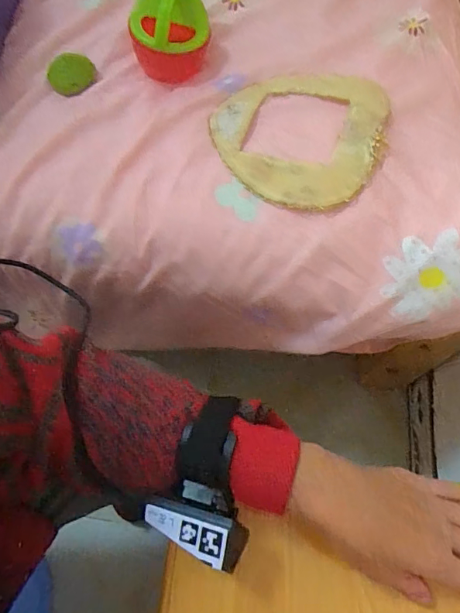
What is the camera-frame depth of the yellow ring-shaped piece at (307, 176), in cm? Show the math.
Edge pixels: (208, 123), (387, 123)
Actual size across the line of sight: about 17.0 cm
Size in pixels = 387 - 208 = 179 px
Focal length: about 450 px
Depth = focal length * actual size / size in pixels = 450 * 17.0 / 179 = 42.7 cm
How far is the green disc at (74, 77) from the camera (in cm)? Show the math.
Edge pixels: (46, 74), (97, 74)
Actual size across the line of sight: about 5.3 cm
Size in pixels = 97 - 46 = 51 px
Depth = focal length * actual size / size in pixels = 450 * 5.3 / 51 = 46.8 cm
